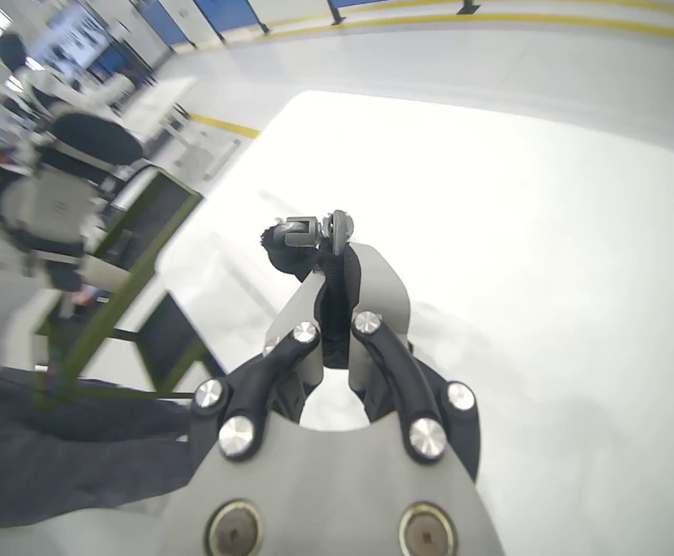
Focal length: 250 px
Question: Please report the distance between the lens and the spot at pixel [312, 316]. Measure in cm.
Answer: The spot at pixel [312, 316] sits about 9cm away.

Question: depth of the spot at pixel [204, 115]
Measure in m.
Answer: The depth is 2.77m.

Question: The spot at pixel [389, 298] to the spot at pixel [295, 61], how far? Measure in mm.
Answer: Approximately 3327mm.

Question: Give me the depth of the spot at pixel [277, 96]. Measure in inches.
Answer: Maybe 92in.

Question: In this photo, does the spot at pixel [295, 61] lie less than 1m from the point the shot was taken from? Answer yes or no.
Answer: no

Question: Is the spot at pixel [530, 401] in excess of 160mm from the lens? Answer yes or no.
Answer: yes

